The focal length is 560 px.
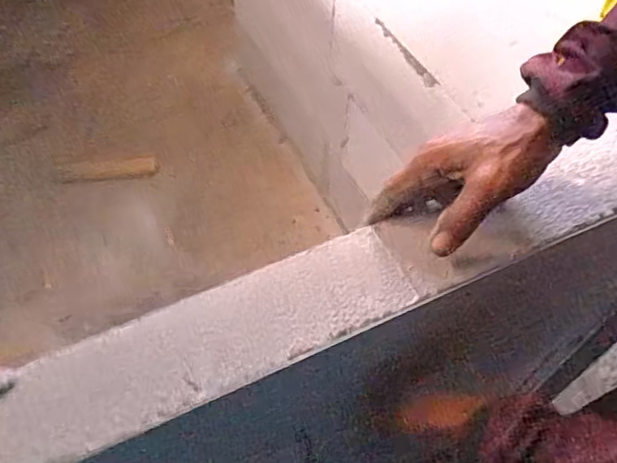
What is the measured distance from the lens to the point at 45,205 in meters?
1.479

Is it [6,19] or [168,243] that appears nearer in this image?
[6,19]

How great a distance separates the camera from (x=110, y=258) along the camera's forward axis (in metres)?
1.599

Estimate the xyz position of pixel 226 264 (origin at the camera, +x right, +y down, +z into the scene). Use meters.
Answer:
(-0.248, 0.099, 1.701)

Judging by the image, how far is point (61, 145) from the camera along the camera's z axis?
151.0 centimetres

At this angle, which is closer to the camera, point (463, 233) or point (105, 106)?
point (463, 233)

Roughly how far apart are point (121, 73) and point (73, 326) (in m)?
0.714

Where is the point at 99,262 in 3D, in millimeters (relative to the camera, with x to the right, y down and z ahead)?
(-588, 88, 1589)

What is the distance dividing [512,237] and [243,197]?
1242 mm

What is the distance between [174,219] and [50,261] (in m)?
0.347

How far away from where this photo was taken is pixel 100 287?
1.604m

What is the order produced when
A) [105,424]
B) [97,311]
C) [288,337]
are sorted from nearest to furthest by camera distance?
[105,424], [288,337], [97,311]

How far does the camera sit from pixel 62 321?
5.186ft

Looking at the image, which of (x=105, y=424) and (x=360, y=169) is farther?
(x=360, y=169)

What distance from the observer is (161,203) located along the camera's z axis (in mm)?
1597

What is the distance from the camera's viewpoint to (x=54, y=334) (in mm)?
1560

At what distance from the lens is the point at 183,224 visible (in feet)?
5.399

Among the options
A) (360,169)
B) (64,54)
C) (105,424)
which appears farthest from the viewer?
(64,54)

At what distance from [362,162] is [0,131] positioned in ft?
3.079

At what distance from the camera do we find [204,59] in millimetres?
1573

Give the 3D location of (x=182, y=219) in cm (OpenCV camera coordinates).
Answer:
(-36.7, -3.4, 164.2)

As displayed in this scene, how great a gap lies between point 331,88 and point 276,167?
45.5cm

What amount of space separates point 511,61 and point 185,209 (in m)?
1.111
